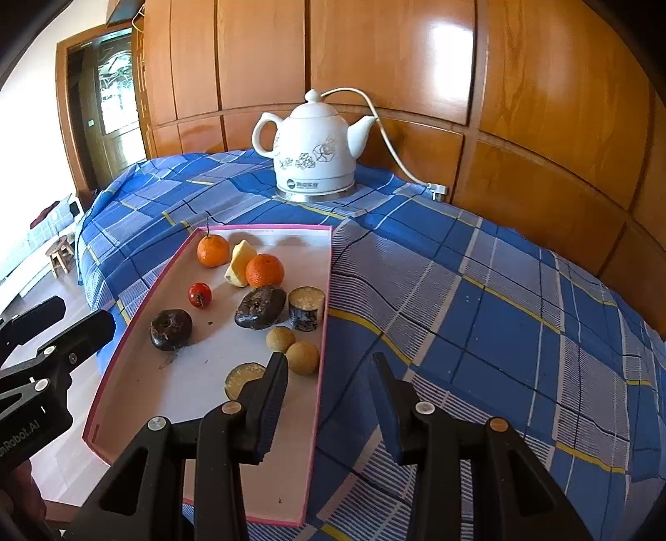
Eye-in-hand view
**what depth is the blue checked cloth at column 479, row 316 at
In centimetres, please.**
25.1 centimetres

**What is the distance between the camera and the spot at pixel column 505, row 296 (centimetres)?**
27.1 centimetres

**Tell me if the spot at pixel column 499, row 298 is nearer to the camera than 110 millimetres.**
No

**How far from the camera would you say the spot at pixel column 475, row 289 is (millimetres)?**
280 millimetres

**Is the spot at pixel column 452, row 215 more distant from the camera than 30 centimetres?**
Yes

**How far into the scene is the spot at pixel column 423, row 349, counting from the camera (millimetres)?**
221 millimetres

